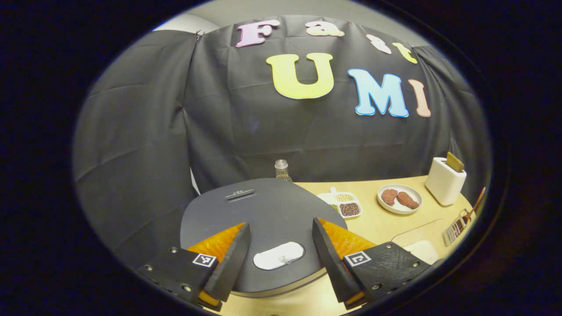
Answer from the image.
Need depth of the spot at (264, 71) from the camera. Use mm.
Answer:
600 mm.
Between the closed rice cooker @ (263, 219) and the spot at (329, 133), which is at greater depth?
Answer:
The more distant is the spot at (329, 133).
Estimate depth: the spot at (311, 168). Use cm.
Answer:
Roughly 73.1 cm.
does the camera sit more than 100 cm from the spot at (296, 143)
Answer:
No.
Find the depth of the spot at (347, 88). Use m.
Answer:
0.576 m.
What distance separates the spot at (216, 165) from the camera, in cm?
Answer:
Around 75.1 cm.
